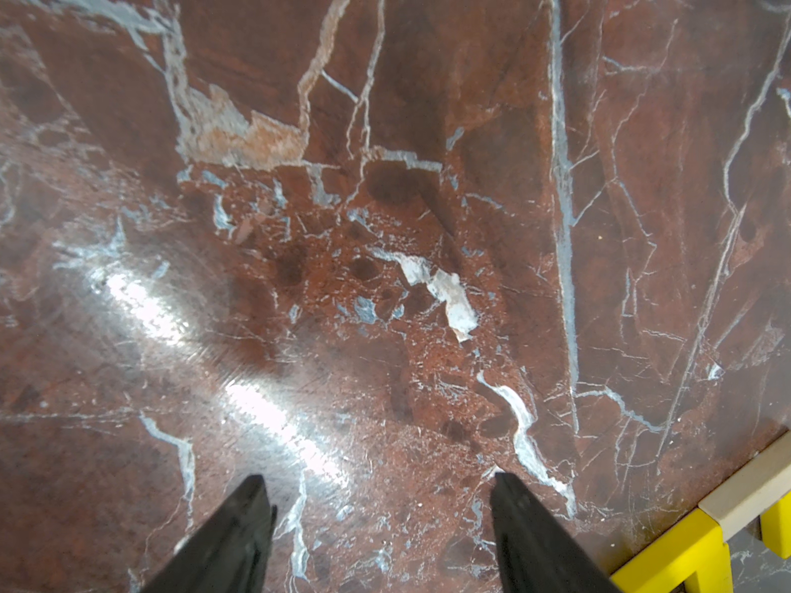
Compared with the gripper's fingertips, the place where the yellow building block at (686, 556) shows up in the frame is lower.
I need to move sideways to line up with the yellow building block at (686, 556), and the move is 21 cm to the right.
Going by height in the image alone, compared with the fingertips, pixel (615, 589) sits lower.
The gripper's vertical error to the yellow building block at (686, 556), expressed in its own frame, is 16 cm down.
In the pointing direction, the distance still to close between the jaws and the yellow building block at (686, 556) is 7 cm.
